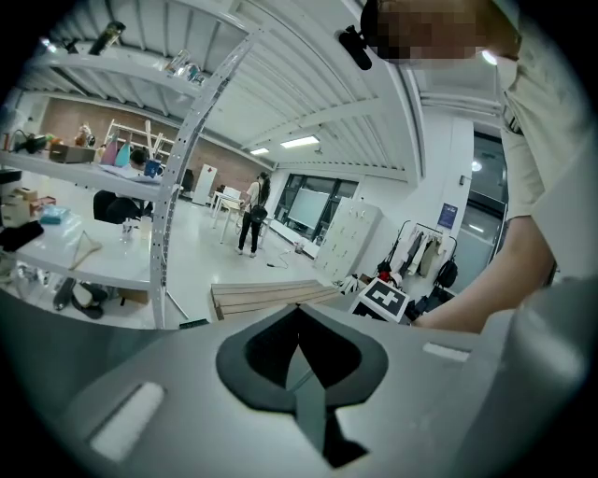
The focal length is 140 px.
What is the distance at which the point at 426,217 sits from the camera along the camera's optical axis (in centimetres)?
230.6

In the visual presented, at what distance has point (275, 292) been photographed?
5.607 ft

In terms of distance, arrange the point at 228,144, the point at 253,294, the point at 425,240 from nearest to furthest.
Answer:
the point at 253,294 → the point at 425,240 → the point at 228,144

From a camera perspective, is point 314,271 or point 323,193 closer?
point 314,271

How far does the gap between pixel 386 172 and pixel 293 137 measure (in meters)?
2.499

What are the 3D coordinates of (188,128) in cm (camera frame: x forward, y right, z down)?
(36.1, -41.2, -40.5)

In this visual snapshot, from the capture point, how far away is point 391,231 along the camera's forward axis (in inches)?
110.44

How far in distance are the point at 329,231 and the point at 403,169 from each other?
90.61 inches

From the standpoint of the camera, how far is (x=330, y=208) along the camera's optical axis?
4.437 metres

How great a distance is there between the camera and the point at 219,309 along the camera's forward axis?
1090mm

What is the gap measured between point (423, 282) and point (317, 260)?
7.810 feet

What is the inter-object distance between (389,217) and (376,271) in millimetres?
1232

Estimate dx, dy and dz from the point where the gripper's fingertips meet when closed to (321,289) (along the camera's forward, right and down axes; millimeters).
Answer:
(2156, 361, 829)

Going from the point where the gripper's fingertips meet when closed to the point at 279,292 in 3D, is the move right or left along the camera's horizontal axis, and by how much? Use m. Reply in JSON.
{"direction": "left", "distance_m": 0.266}

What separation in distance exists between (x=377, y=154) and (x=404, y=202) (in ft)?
3.916

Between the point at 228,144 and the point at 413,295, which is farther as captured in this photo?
the point at 228,144

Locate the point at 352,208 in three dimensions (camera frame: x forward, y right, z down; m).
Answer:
(3.038, 1.192, -0.649)

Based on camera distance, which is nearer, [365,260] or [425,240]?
[425,240]

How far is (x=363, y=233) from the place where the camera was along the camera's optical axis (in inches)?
111.09

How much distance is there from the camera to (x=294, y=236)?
4959mm

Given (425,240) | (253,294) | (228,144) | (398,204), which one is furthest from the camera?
(228,144)

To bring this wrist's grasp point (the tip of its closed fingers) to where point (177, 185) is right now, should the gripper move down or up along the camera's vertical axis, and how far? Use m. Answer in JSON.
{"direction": "up", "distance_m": 0.420}

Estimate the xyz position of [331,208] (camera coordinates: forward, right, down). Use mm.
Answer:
(4408, 1005, -922)

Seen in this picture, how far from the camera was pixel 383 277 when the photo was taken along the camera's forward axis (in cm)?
244.7

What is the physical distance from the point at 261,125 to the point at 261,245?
3.140m

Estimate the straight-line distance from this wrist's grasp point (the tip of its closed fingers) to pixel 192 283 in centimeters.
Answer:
181.7

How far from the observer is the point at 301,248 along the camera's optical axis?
4.237 m
